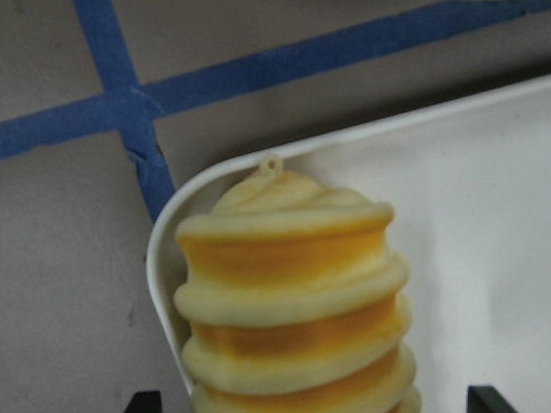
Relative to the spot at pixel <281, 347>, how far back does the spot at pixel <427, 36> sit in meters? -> 0.025
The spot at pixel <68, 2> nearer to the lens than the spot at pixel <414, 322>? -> yep
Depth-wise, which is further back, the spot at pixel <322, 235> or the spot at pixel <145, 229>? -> spot at pixel <145, 229>
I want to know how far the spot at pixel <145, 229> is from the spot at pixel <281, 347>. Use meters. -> 0.062
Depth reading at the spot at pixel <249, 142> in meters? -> 0.149
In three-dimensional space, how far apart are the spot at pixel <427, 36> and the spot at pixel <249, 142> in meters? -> 0.059
